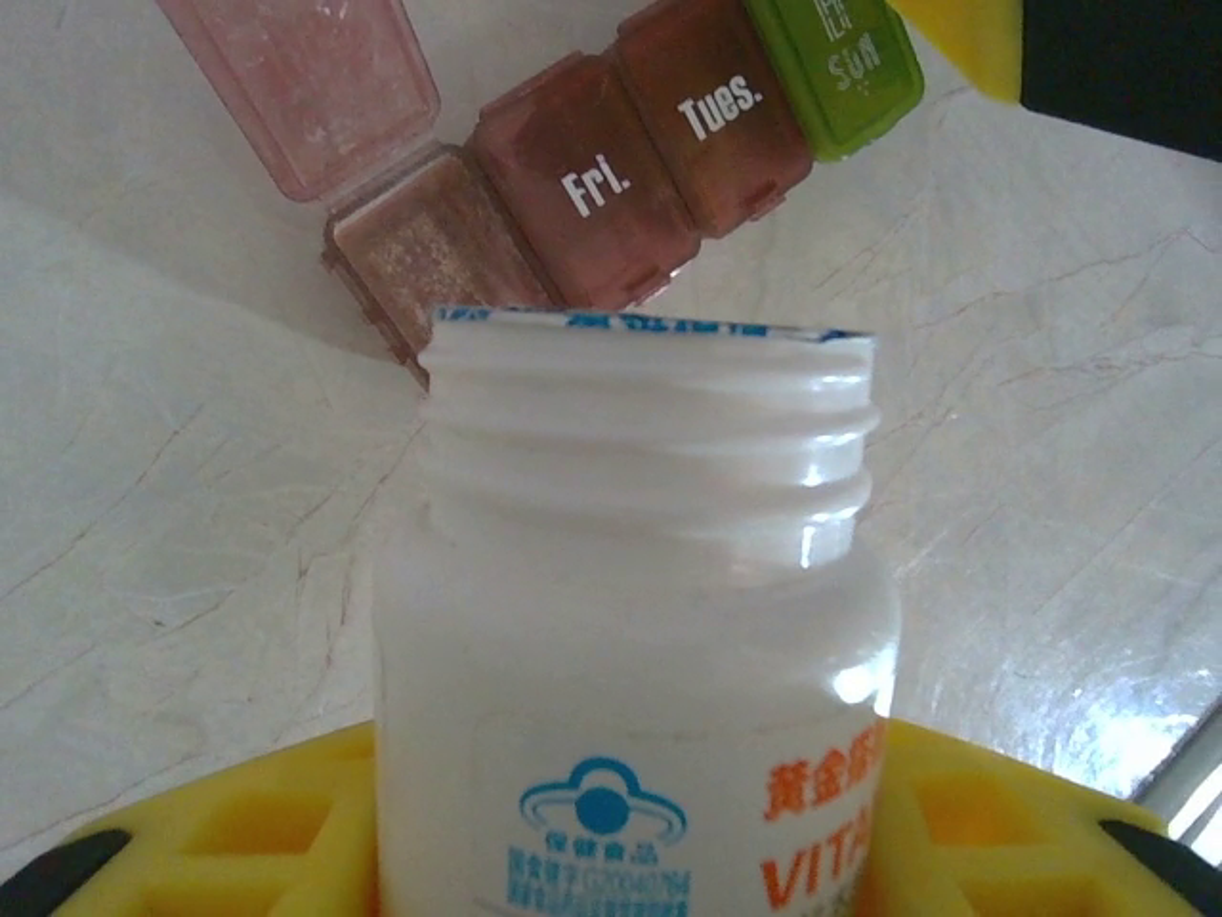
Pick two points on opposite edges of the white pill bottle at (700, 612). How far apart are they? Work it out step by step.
Real size: about 4.2 cm
Opposite edges: (375, 612), (898, 612)
Size in pixels = 898 - 375 = 523 px
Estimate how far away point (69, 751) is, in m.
0.128
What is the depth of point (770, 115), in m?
0.135
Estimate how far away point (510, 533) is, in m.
0.055
